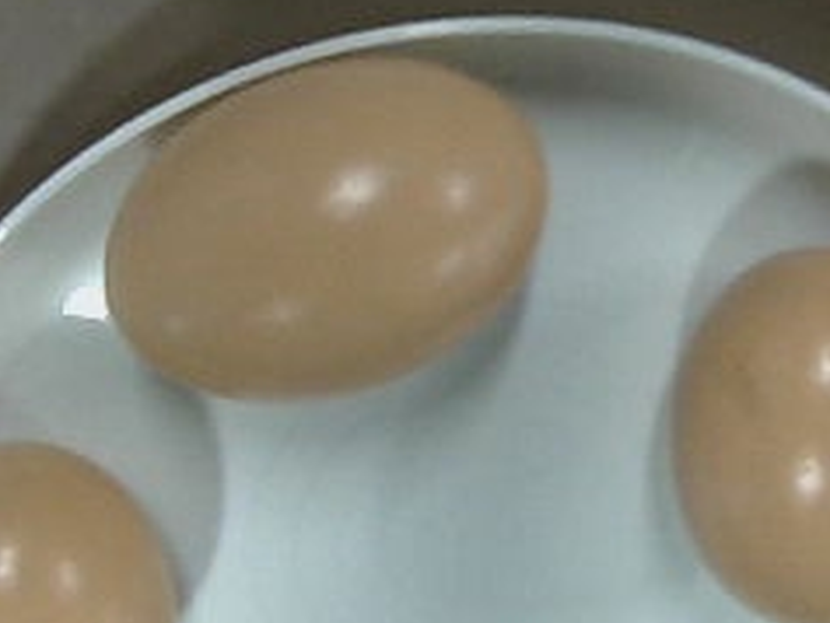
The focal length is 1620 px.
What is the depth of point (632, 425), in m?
0.251
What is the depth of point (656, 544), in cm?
26.2
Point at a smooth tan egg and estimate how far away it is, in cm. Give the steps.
Location: (348, 211)
Opposite edges: (113, 225), (541, 225)
Size in pixels = 541 − 113 = 428 px
Real size ≈ 5.4 cm
Distance = focal length × real size ÷ size in pixels = 1620 × 5.4 ÷ 428 = 20.4 cm
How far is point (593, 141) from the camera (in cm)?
22.8
